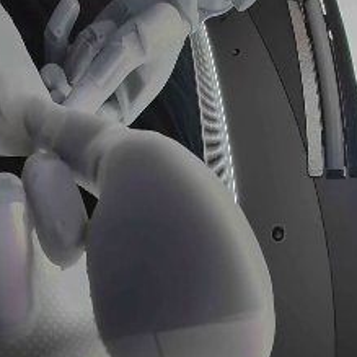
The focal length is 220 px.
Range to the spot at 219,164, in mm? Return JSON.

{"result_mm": 1786}

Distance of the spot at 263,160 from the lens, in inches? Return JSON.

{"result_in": 63.5}

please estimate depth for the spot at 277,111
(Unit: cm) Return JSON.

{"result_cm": 164.4}

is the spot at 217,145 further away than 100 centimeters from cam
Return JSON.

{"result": true}

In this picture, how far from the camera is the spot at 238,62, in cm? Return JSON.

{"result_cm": 200.4}

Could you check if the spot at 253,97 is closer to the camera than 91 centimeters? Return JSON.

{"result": false}

